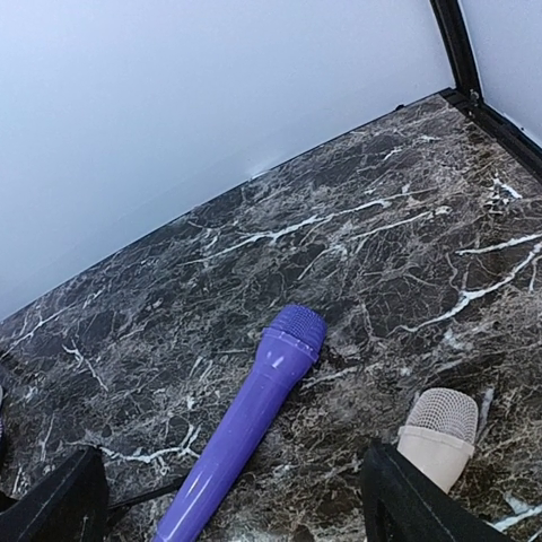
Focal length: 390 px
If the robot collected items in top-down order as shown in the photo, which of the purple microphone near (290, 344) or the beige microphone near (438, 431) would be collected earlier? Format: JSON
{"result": "the purple microphone"}

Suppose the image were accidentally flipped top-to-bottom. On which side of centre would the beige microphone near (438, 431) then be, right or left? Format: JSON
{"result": "right"}

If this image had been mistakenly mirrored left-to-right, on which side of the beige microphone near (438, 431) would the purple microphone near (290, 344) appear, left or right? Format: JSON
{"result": "right"}

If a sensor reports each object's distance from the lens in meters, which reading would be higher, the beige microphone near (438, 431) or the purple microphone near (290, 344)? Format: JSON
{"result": "the purple microphone"}

